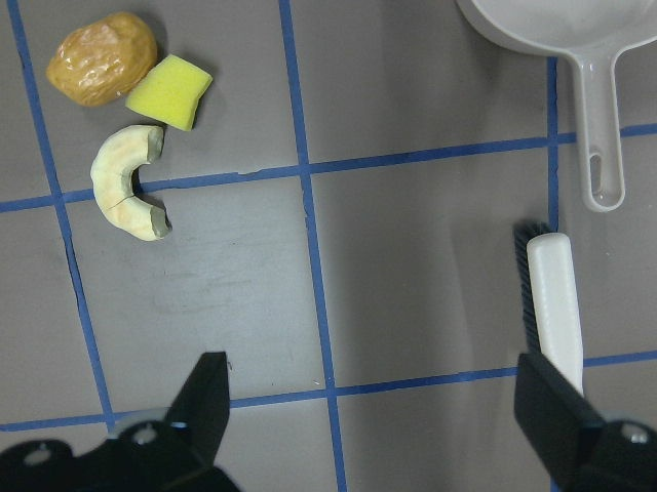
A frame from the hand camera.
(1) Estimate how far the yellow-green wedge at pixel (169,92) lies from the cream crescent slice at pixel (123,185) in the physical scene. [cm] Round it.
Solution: About 9 centimeters.
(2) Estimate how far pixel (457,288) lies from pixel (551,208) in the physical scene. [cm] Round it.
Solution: About 12 centimeters.
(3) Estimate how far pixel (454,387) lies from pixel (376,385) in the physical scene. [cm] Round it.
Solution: About 8 centimeters.
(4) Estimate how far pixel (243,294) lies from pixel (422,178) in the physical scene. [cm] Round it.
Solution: About 21 centimeters.
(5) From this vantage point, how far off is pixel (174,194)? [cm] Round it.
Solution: Depth: 46 centimeters.
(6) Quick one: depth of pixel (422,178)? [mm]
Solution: That's 464 millimeters.
